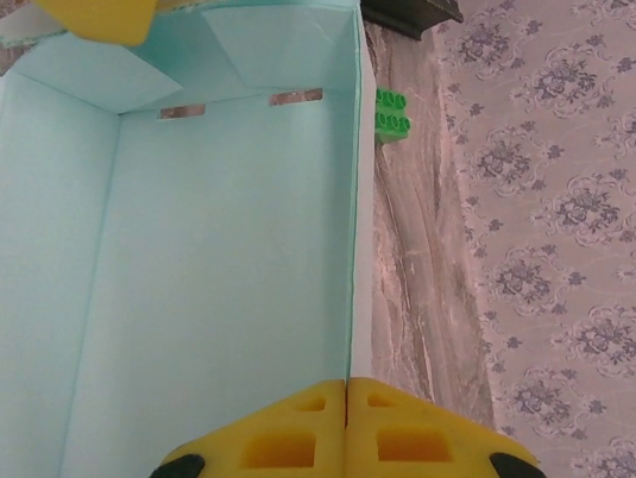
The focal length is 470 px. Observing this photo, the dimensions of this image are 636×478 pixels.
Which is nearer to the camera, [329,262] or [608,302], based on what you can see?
[329,262]

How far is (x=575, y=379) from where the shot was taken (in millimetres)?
407

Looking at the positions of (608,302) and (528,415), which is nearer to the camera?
(608,302)

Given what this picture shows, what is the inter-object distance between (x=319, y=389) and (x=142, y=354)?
8.2cm

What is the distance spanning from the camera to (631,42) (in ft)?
1.170

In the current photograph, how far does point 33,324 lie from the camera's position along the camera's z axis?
0.469ft

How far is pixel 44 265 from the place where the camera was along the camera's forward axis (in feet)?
0.482

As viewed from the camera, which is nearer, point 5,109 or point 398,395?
point 398,395

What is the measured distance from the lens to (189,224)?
153mm

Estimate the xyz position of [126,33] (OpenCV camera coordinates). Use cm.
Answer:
(-4.3, -4.6, 10.4)

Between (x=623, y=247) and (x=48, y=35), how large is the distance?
0.416m

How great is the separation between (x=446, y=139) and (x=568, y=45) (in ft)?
0.428

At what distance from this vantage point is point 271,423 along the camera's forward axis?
0.244 feet

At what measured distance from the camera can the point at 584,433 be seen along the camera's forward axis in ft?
1.331

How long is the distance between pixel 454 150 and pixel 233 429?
0.433 meters

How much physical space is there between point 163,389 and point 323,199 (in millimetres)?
75

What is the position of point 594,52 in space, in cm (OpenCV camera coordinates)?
(23.4, -15.7, 37.4)

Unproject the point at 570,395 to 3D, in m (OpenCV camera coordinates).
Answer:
(0.229, 0.142, 0.411)

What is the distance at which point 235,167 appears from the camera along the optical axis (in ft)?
0.496

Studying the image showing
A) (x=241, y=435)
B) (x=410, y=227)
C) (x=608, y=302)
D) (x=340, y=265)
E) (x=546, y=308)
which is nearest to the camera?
(x=241, y=435)

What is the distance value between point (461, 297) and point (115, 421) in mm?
318

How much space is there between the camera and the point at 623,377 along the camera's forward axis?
38.2 centimetres

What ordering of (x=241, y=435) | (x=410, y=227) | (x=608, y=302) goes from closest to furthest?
(x=241, y=435), (x=410, y=227), (x=608, y=302)
